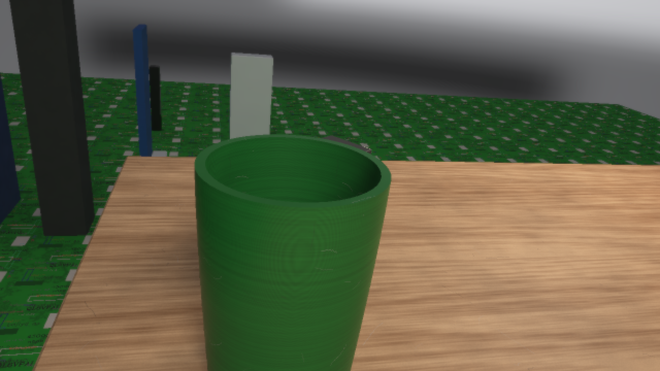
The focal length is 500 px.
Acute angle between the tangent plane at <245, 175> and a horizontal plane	88°
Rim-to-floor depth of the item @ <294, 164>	11cm
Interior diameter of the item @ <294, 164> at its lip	7cm
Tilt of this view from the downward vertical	67°
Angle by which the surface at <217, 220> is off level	89°
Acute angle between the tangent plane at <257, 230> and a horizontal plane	89°
